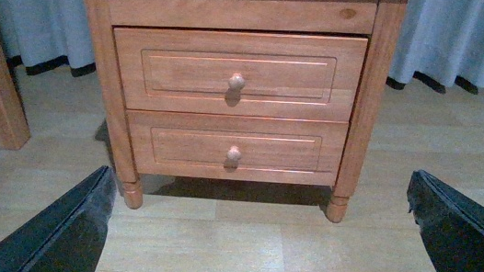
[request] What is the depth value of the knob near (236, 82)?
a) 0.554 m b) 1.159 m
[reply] a) 0.554 m
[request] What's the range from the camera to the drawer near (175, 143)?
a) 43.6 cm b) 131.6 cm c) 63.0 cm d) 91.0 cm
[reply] c) 63.0 cm
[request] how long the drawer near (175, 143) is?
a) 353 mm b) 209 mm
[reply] a) 353 mm
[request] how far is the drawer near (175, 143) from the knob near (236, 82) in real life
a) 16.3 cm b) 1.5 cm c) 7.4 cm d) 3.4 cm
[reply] a) 16.3 cm
